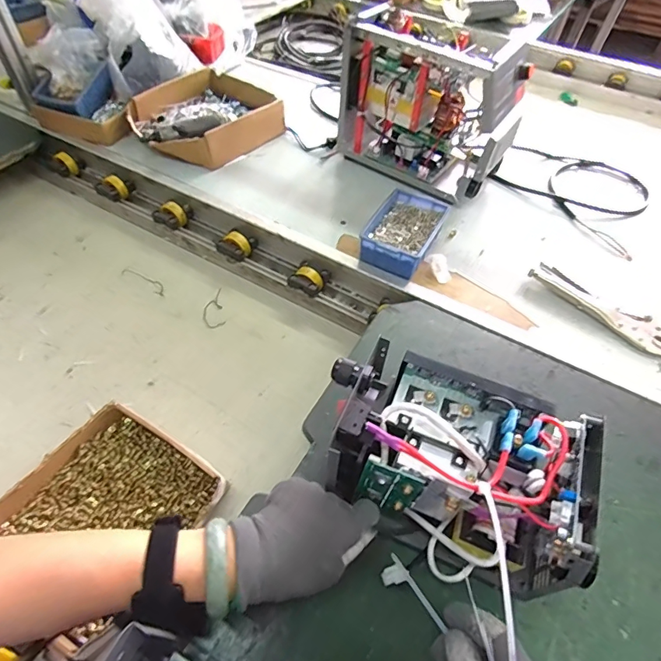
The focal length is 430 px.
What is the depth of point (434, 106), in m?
0.678
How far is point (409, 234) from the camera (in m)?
0.656
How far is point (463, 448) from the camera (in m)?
0.326
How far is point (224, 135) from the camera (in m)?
0.839
